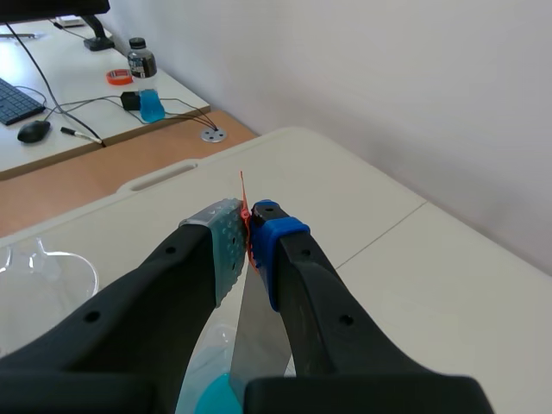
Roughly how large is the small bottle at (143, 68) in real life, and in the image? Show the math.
Actual size ≈ 13.3 cm
Endpoints: (137, 37), (147, 88)
Apparent size = √((147 − 137)² + (88 − 37)²) = 52 px
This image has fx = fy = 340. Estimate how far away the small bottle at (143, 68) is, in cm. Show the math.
Depth = focal length × actual size / apparent size = 340 × 13.3 / 52 = 87.0 cm
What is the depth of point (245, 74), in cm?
90.9
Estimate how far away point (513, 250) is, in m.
0.553
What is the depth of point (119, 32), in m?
1.448
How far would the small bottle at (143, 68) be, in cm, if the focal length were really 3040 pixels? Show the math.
Depth = focal length × actual size / apparent size = 3040 × 13.3 / 52 = 777.5 cm
